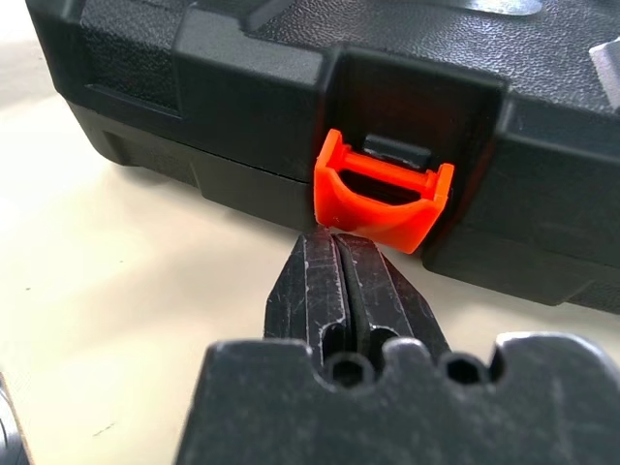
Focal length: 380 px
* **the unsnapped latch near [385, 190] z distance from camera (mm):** 91
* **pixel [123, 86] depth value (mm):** 103
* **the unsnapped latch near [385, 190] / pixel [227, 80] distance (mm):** 44
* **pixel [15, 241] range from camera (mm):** 127
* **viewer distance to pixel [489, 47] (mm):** 89
